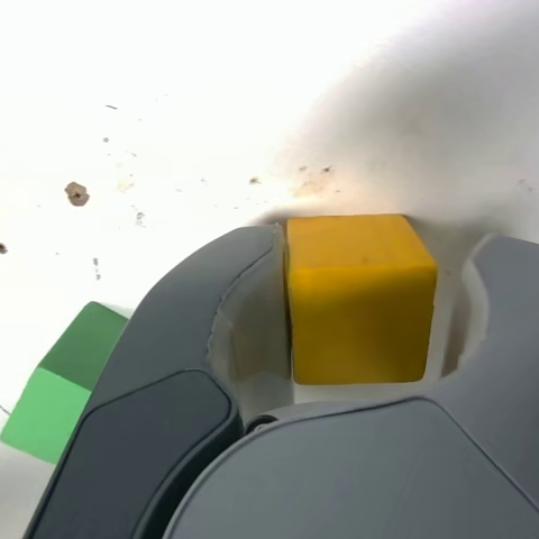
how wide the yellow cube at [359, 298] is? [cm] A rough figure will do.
around 4cm
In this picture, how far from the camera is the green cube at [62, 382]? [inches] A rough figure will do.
around 5in
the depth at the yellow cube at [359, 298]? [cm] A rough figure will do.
around 11cm
